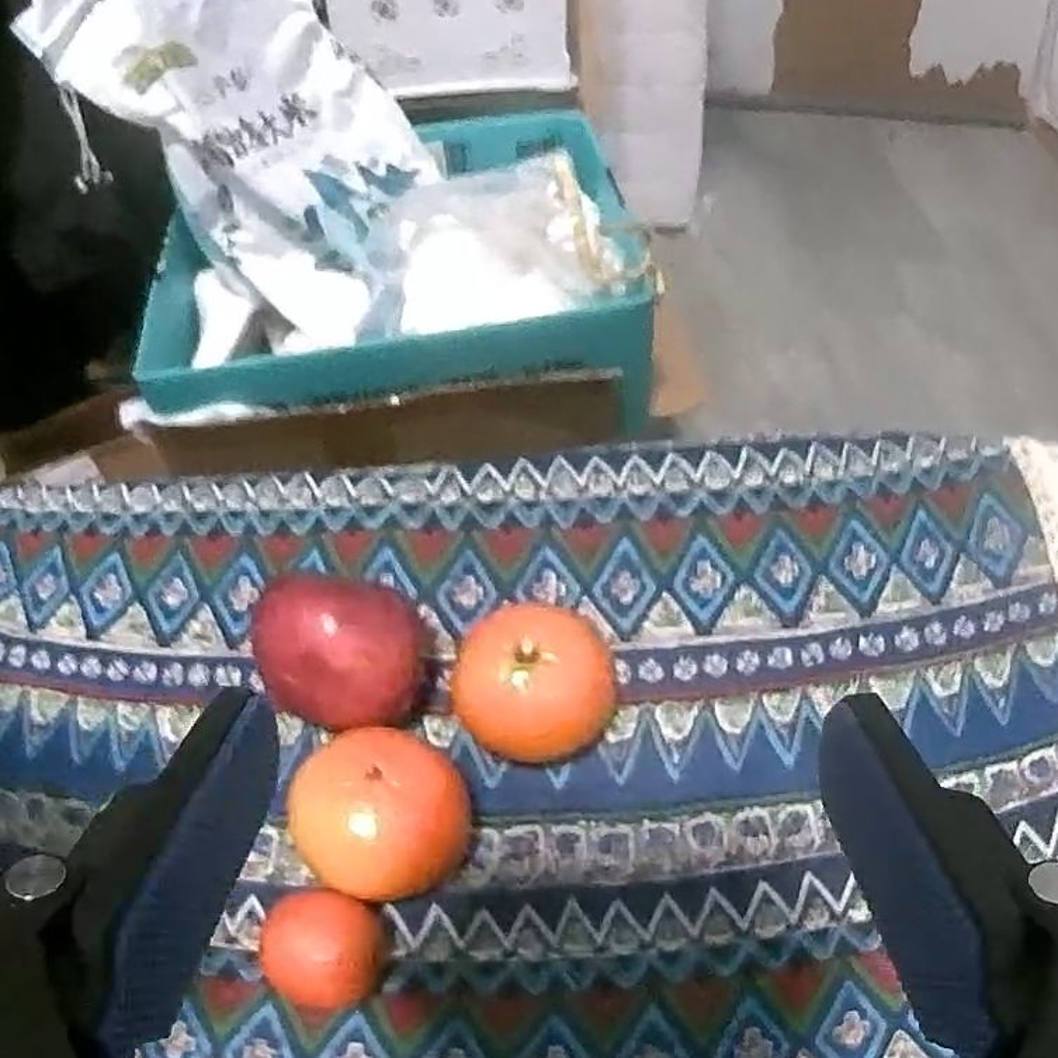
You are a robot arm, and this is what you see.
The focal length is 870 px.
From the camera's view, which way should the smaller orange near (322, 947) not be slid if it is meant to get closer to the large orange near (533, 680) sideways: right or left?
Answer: Left.
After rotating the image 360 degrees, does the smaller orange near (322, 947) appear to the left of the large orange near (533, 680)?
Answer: Yes.
